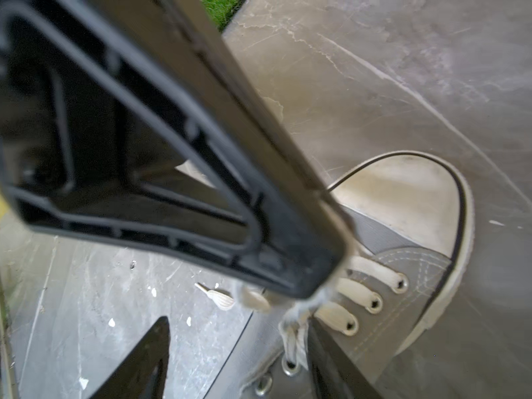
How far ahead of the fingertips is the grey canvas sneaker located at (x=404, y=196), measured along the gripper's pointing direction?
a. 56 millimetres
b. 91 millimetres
a
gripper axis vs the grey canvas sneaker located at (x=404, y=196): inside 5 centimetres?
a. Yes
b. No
b
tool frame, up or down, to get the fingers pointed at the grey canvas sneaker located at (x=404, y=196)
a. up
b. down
a
